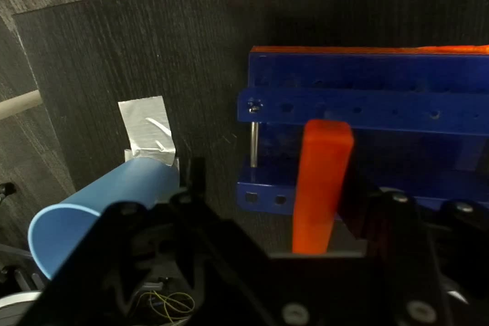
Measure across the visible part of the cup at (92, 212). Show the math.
Real size ≈ 13.8 cm
Endpoints: (31, 254), (166, 163)
Apparent size = √((166 - 31)² + (254 - 163)²) = 163 px
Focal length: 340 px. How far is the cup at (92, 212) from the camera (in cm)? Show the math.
Depth = focal length × real size / apparent size = 340 × 13.8 / 163 = 28.8 cm
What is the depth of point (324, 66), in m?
0.229
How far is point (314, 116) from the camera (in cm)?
21.8
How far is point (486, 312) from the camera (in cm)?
8.2
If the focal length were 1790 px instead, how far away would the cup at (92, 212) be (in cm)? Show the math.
Depth = focal length × real size / apparent size = 1790 × 13.8 / 163 = 151.5 cm
